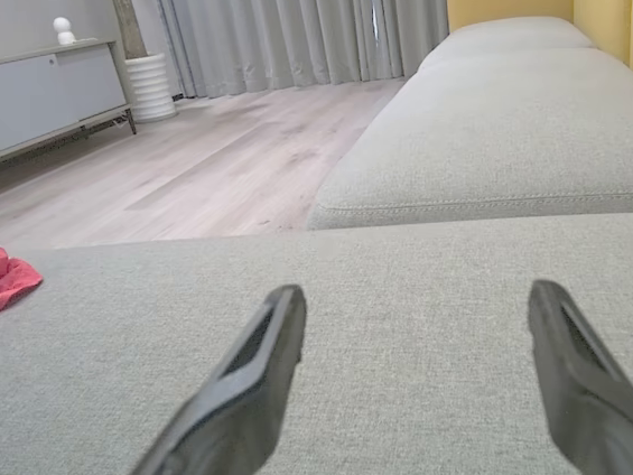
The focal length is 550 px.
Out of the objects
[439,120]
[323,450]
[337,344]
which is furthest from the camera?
[439,120]

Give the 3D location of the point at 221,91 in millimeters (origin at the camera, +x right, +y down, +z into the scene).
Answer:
(-660, -1040, 4133)

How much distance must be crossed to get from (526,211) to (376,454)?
1.413ft

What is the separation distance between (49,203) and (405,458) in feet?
7.291

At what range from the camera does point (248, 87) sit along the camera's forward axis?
406.8 centimetres

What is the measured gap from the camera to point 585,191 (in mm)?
567

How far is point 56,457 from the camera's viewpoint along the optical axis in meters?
0.280

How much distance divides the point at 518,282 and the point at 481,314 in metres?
0.043

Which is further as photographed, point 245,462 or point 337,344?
point 337,344

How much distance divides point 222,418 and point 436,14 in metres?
3.764

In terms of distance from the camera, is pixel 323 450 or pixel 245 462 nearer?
pixel 245 462

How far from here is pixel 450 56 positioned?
1.641 metres

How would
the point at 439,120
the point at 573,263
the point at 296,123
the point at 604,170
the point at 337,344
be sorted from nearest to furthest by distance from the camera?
the point at 337,344 < the point at 573,263 < the point at 604,170 < the point at 439,120 < the point at 296,123

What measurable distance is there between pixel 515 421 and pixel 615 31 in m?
1.603

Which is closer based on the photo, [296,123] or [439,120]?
[439,120]

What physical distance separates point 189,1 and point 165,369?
159.27 inches

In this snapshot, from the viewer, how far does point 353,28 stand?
144.44 inches

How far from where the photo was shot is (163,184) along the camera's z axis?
2.174 m

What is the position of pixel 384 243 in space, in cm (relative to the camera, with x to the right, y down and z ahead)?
(5.4, 0.5, 43.6)

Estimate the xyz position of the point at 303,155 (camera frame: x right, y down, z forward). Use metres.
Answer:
(-0.047, -0.326, 2.246)

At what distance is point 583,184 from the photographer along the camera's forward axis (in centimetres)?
57.3

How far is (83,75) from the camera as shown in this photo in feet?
9.422

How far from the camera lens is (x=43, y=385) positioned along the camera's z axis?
33.7 cm
